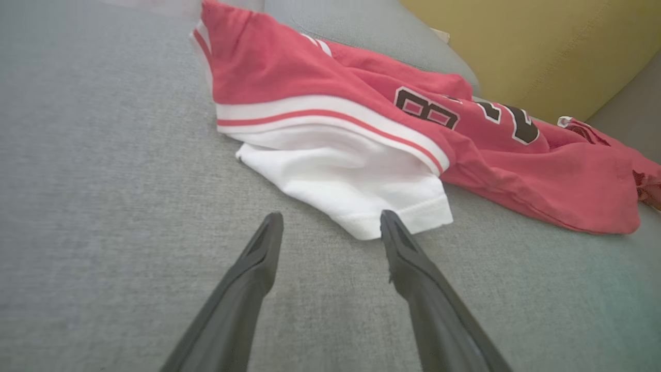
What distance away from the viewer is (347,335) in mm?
111

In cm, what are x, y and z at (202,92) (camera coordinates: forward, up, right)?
(17.9, 7.5, -9.2)

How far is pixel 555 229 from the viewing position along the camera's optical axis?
0.679ft

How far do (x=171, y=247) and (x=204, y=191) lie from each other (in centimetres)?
3.3

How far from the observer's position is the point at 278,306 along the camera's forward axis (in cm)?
10.9

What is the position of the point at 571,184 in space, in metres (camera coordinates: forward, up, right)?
(0.229, 0.012, 0.228)

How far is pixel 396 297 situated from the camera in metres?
0.13

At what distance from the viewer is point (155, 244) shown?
0.11 metres

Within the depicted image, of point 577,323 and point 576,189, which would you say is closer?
point 577,323

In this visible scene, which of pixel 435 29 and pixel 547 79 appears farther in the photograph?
pixel 435 29

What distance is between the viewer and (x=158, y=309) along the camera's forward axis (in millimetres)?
95

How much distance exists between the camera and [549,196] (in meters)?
0.21

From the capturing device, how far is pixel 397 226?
95 millimetres

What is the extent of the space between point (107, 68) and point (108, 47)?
0.122 ft

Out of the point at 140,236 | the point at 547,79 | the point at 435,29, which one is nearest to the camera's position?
the point at 140,236

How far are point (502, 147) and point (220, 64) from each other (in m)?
0.22

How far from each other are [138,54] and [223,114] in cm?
11.6

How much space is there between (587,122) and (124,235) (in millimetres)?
1059

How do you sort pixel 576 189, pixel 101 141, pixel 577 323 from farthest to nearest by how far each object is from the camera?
pixel 576 189 > pixel 577 323 > pixel 101 141

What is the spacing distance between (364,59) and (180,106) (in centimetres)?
14.8

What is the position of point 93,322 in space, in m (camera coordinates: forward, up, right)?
(0.086, -0.045, -0.085)

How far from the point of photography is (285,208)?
0.14 meters

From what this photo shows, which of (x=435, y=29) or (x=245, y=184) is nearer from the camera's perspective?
(x=245, y=184)
